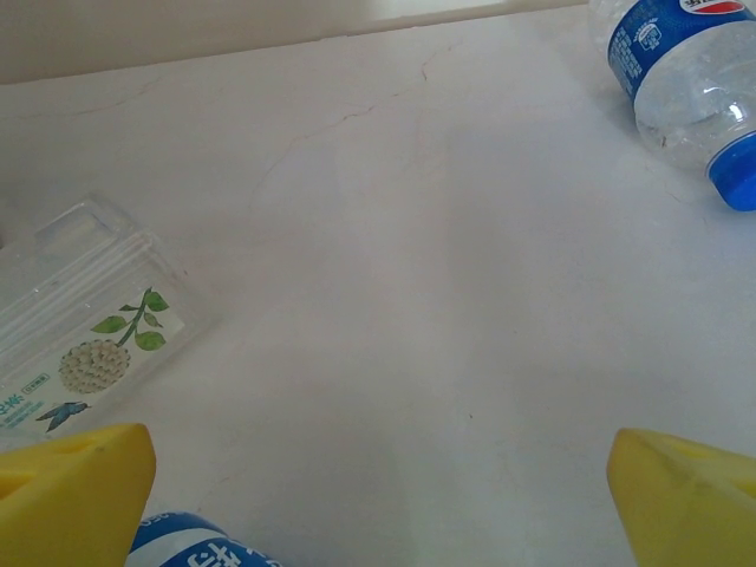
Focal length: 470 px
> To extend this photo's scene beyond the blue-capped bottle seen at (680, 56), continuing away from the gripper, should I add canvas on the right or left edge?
right
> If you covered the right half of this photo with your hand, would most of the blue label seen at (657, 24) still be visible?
no
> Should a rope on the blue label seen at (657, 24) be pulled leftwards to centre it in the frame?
yes
